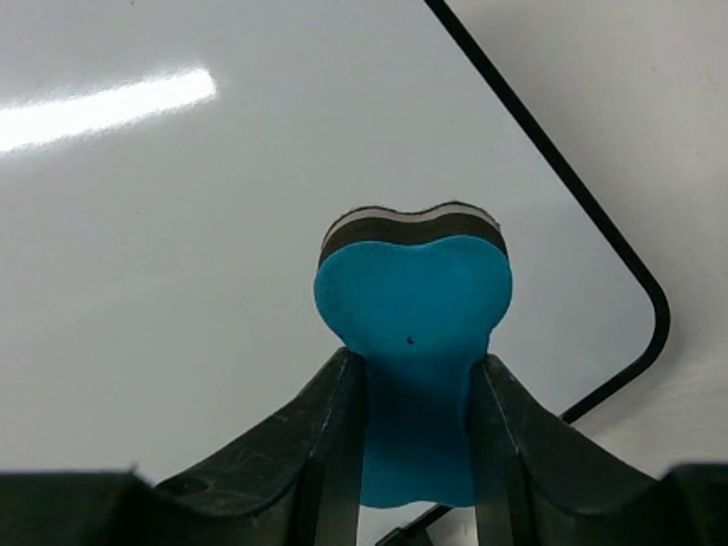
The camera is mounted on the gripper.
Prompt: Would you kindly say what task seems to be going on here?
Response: It looks like a whiteboard is being wiped, or is about to be, with a blue eraser.

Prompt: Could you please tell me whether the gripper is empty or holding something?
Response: The gripper is holding something between its two fingers.

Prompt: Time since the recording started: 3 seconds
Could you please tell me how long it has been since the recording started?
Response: 3 seconds

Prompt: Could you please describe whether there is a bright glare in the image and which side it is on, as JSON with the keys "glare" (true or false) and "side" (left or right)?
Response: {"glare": true, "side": "left"}

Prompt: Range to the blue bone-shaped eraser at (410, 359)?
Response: Approximately 13.3 cm.

